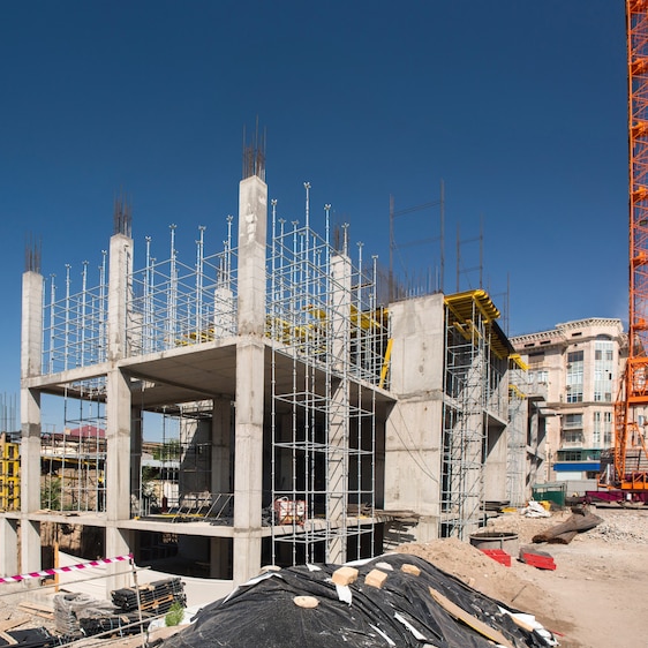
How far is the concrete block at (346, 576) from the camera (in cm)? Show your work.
Edges: (331, 576), (358, 576)
Physical size ≈ 32.1 cm
Size in the image = 358 - 331 = 27 px
Focal length ≈ 580 px
Distance = focal length · physical size / size in the image = 580 · 32.1 / 27 = 689.6 cm
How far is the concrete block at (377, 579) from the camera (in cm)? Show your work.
Edges: (366, 575), (384, 581)
Physical size ≈ 24.9 cm
Size in the image = √((384 - 366)² + (581 - 575)²) = 19 px
Distance = focal length · physical size / size in the image = 580 · 24.9 / 19 = 760.1 cm
